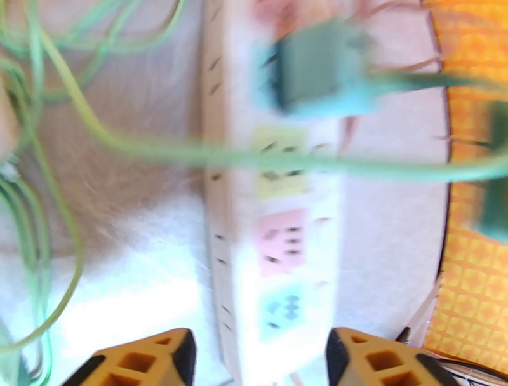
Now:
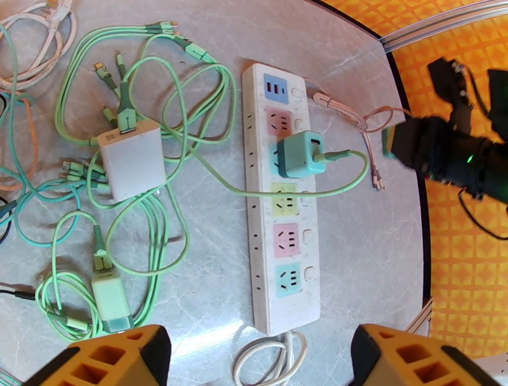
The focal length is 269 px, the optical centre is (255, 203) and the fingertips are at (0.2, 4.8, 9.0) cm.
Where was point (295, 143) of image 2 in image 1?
[314, 46]
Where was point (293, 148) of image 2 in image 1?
[310, 55]
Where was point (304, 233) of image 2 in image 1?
[318, 226]
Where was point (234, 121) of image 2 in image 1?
[184, 5]
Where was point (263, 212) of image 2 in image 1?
[235, 194]
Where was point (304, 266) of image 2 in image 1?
[313, 284]
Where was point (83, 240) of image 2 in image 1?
out of view
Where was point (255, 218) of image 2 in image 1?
[220, 202]
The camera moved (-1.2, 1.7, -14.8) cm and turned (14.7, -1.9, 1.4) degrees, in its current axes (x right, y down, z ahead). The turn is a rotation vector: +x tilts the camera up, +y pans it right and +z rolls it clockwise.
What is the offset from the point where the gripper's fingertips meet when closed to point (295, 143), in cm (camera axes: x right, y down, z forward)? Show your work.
In image 1: (314, 46)
Lens distortion: too large to triangulate
Depth by eye ≈ 25.2 cm
Right of the camera = (x - centre x) * depth / focal length = (295 - 255) * 25.2 / 269 = 3.7 cm
Down from the camera = (y - centre y) * depth / focal length = (143 - 203) * 25.2 / 269 = -5.6 cm
From the fingertips = (right, down, depth) - fingertips = (3.7, -5.6, 25.2) - (0.2, 4.8, 9.0) = (3.5, -10.4, 16.2) cm
Between the fingers? no
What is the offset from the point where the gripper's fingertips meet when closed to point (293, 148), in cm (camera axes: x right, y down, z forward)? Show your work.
In image 1: (310, 55)
Lens distortion: too large to triangulate
Depth by eye ≈ 25.5 cm
Right of the camera = (x - centre x) * depth / focal length = (293 - 255) * 25.5 / 269 = 3.6 cm
Down from the camera = (y - centre y) * depth / focal length = (148 - 203) * 25.5 / 269 = -5.2 cm
From the fingertips = (right, down, depth) - fingertips = (3.6, -5.2, 25.5) - (0.2, 4.8, 9.0) = (3.4, -10.0, 16.5) cm
Between the fingers? no
